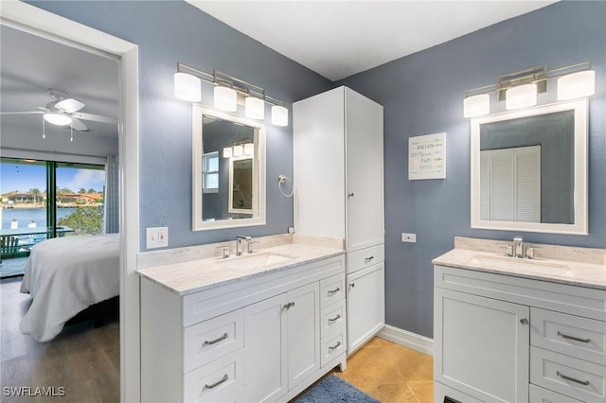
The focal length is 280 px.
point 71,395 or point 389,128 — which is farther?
point 389,128

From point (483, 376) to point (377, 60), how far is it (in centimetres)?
256

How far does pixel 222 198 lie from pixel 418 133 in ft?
5.70

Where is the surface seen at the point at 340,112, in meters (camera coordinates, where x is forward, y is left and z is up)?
(2.19, -0.29, 0.70)

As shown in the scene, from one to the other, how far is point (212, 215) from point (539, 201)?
2.27 meters

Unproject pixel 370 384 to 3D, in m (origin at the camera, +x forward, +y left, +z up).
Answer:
(1.98, -0.48, -1.30)

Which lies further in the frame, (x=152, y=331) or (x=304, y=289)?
(x=304, y=289)

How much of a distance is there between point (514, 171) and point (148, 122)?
8.18 feet

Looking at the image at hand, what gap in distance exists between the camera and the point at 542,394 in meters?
1.47

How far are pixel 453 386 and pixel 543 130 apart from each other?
1.80 m

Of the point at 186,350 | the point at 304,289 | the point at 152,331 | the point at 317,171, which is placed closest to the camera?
the point at 186,350

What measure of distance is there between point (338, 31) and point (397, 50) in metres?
0.61

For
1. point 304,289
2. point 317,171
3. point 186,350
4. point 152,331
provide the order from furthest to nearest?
1. point 317,171
2. point 304,289
3. point 152,331
4. point 186,350

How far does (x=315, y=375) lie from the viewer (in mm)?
1892

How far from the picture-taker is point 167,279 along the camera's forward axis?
1396 millimetres

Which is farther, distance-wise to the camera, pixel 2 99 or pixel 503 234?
pixel 503 234

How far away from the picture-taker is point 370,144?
246 cm

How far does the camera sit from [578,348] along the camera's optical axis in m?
1.39

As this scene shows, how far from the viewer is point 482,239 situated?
6.93 ft

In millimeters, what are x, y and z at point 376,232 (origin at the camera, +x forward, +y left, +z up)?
(2531, -667, -280)

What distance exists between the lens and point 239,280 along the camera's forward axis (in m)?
1.45

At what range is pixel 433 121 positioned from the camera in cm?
235

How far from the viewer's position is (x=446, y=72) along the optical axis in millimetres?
2301
